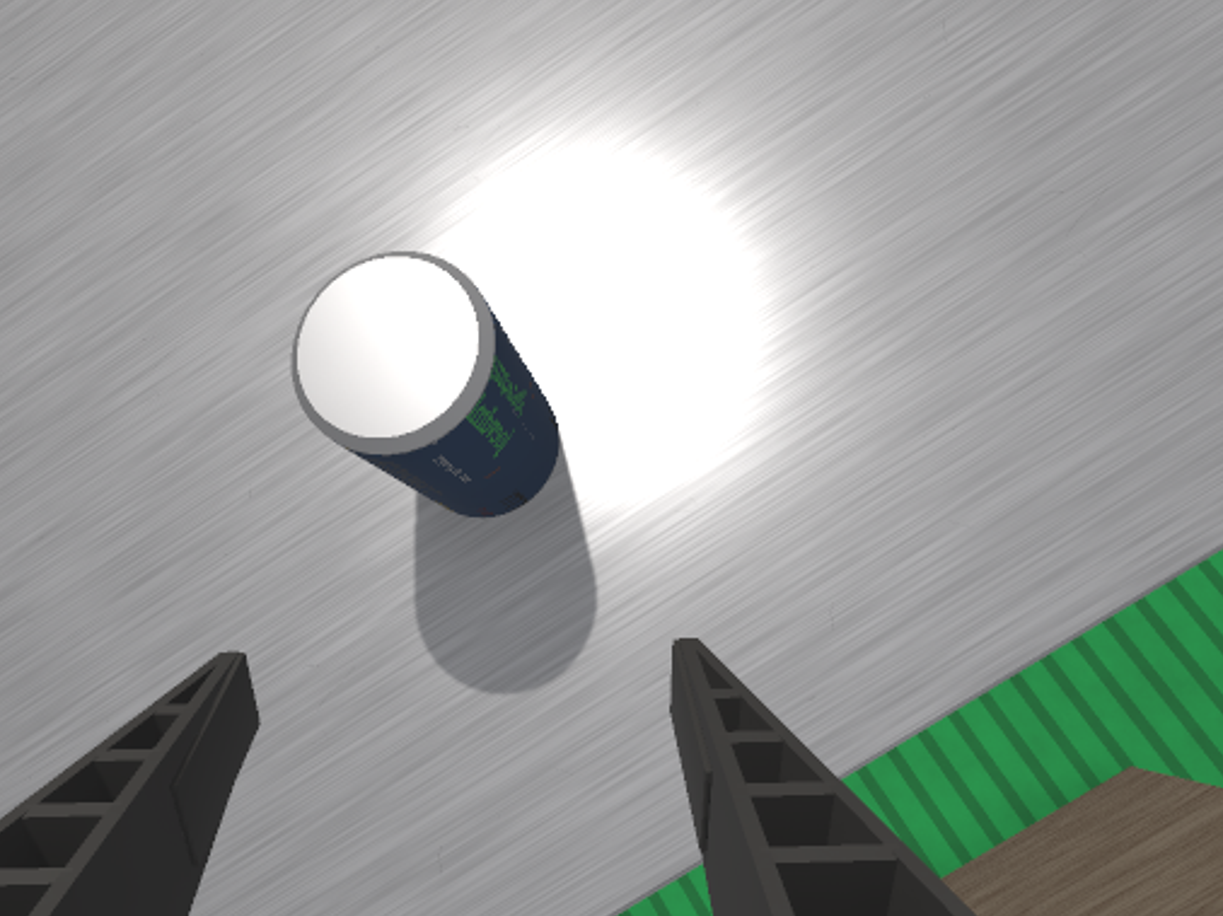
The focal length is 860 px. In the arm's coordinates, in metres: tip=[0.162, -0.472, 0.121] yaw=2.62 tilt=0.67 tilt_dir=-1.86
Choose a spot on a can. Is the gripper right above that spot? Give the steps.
Can: at (424, 385)
Where the gripper would land if lowered vertically: (599, 674)
Error right in the picture ≈ -0.033 m
Error up in the picture ≈ 0.086 m
Picture right, in the arm's axes = (cos(yaw), sin(yaw)) = (cos(2.62), sin(2.62)) = (-0.867, 0.498)
Picture up, in the arm's axes = (-sin(yaw), cos(yaw)) = (-0.498, -0.867)
Move = error right · picture right + error up · picture up = -0.033 · (-0.867, 0.498) + 0.086 · (-0.498, -0.867) = (-0.014, -0.091) m
Goal = tip + move = (0.162, -0.472) + (-0.014, -0.091) = (0.148, -0.563) m
Distance to move = √((-0.014)² + (-0.091)²) = 0.092 m
Lined up (within 0.02 m)? 0.092 ≥ 0.02, so no
